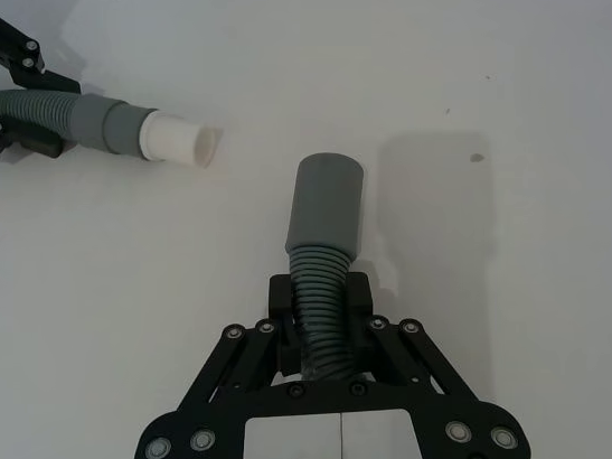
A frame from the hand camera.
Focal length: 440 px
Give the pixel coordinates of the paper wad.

I can't answer that: there isn't a paper wad in the photo.

how far away is the plain-cuffed hose at pixel x=327, y=215 from the camera in this shot
(Unit: cm)

17.0 centimetres.

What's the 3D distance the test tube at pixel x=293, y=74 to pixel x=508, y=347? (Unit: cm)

I'd need a view that shows the test tube, and this one doesn't.

In the actual world, pixel x=231, y=339 is how far from pixel x=578, y=270? (Unit: cm)

12.5 centimetres.

What is the direct line distance between pixel x=269, y=458 and pixel x=281, y=80? (Unit: cm)

17.4 centimetres.

